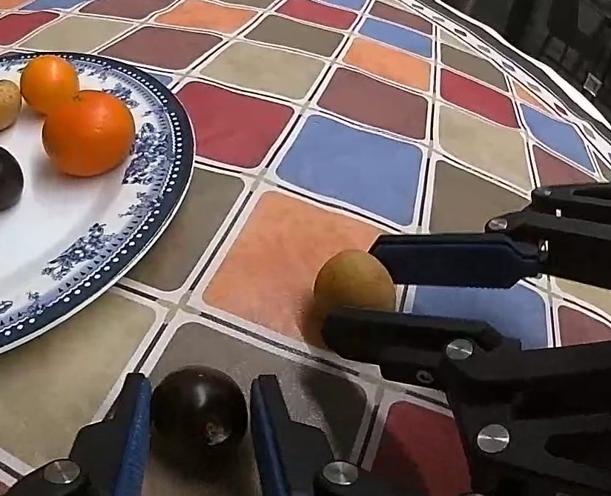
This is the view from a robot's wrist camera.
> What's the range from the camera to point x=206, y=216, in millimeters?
178
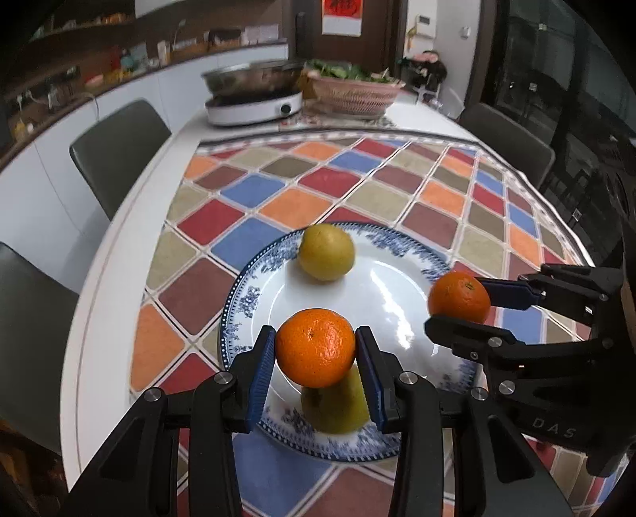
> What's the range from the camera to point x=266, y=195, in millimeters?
300
